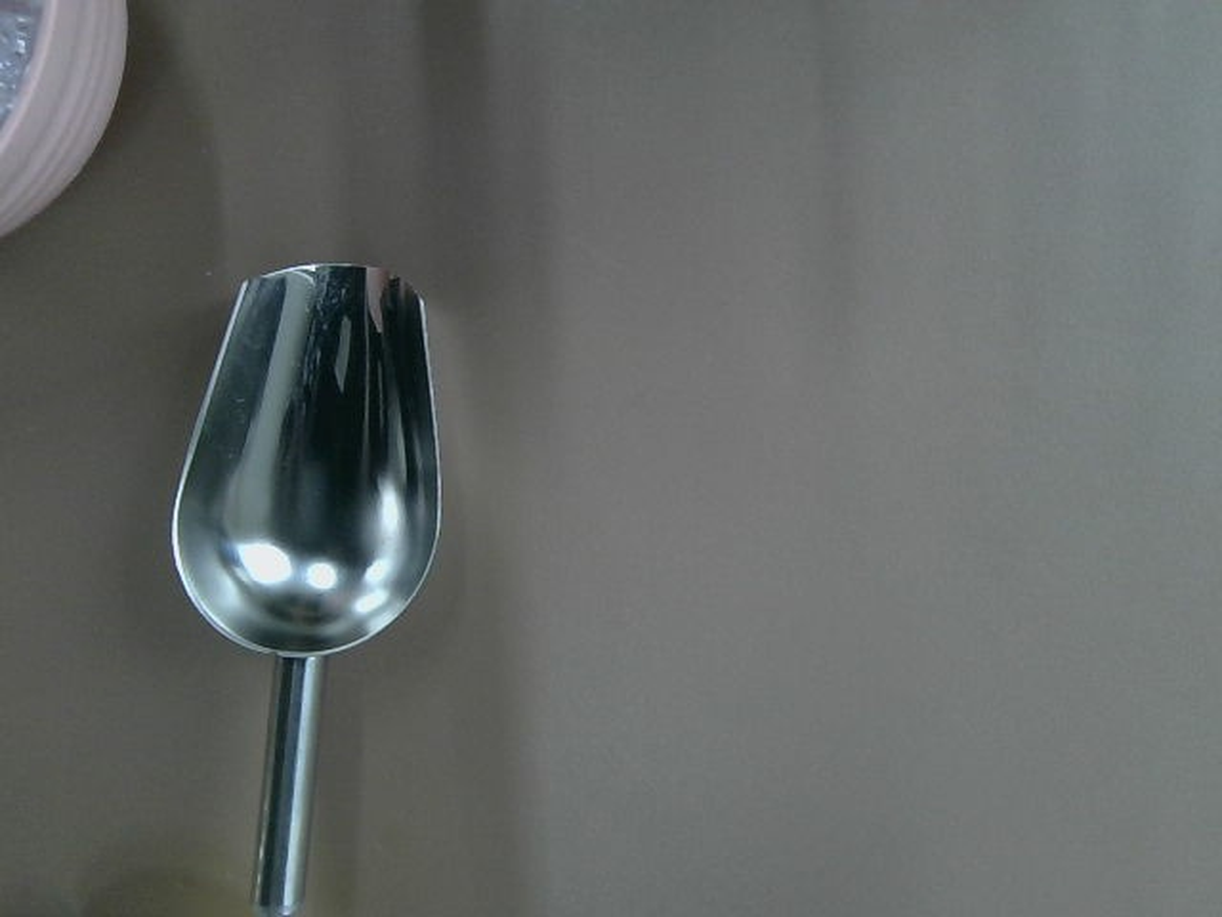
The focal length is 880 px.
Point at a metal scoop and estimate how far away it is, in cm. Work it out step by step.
Location: (308, 507)
Endpoints: (306, 266), (306, 853)
Apparent span = 853 - 266 = 587 px
Physical span: about 22.3 cm
Depth = focal length * physical span / apparent span = 880 * 22.3 / 587 = 33.4 cm
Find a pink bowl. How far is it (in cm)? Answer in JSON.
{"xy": [52, 128], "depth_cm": 27.5}
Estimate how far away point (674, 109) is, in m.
0.344
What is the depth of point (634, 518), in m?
0.360
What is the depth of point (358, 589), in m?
0.328
